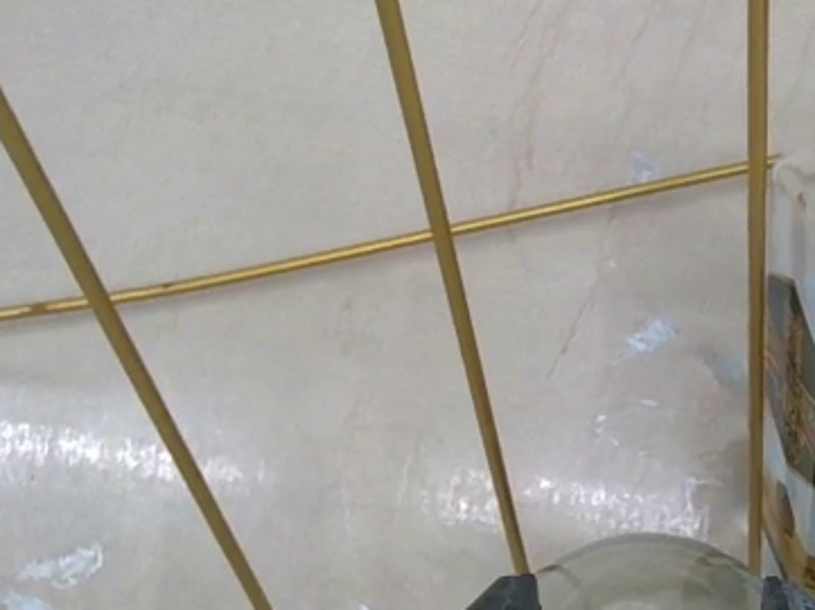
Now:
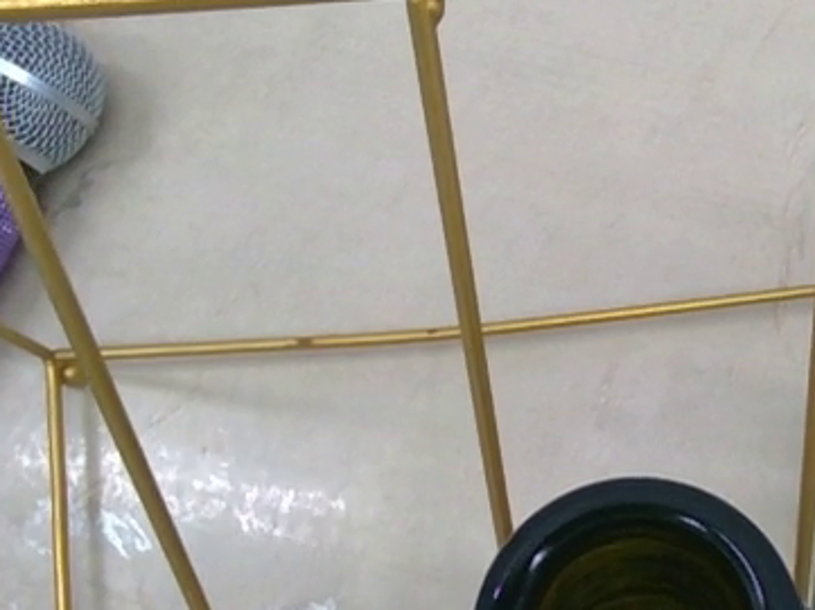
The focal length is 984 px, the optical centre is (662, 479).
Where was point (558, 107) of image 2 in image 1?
[274, 35]
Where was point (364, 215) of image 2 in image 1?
[86, 163]
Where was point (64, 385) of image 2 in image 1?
out of view
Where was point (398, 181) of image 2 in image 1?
[117, 125]
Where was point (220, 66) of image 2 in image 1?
out of view
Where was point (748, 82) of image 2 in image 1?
out of view
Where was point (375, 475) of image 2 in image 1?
[127, 422]
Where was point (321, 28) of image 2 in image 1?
out of view
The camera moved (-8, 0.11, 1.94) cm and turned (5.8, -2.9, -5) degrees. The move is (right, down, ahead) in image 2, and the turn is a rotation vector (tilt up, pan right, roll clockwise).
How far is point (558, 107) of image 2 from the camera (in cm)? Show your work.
Match in image 1: (274, 35)
Lens distortion: small
Corrected for the turn = (274, 35) rotated by (-5.8, 2.9, 5) degrees = (378, 129)
Disparity in x = 378 - 558 = -180 px
Pixels from centre = 378 - 662 = -284 px
Depth = (focal length × move right - pixels from centre × move ahead) / disparity = (984 × (-8) - (-284) × 1.94) / (-180) = (-7872 - (-550.96)) / (-180) = -7321.04 / (-180) = 40.7 cm
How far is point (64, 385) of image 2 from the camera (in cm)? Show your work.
Match in image 1: out of view, so can't triangulate
Depth ≈ 37.1 cm
